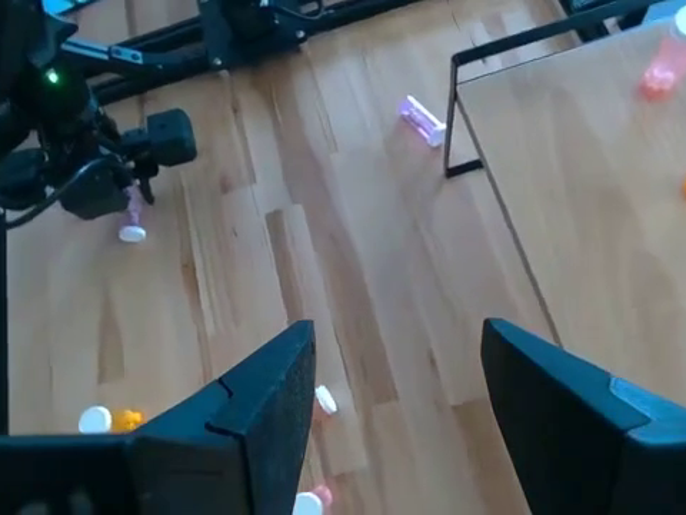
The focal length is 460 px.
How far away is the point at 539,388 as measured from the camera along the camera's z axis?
0.255 feet

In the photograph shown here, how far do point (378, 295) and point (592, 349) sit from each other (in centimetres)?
22.2

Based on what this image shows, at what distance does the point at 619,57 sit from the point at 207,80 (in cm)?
45.8

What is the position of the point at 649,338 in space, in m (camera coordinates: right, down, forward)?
(0.193, 0.051, 0.282)

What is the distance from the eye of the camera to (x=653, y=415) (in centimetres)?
6.1

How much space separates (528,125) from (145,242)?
41.8 cm

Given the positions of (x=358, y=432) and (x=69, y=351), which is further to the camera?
(x=69, y=351)

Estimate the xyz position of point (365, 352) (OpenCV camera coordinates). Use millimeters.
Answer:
(22, 93, 454)

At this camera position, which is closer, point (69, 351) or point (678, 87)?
point (678, 87)

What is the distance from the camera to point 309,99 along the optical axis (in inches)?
21.88

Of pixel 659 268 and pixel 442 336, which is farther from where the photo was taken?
pixel 442 336

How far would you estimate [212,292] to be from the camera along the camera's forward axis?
1.639ft

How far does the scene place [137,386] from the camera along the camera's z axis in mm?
480

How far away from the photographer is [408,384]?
0.439 meters

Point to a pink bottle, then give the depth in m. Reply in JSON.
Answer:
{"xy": [668, 50], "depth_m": 0.293}

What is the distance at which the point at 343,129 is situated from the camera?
0.536 metres

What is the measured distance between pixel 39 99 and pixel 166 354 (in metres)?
0.260

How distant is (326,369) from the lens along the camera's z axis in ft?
1.494
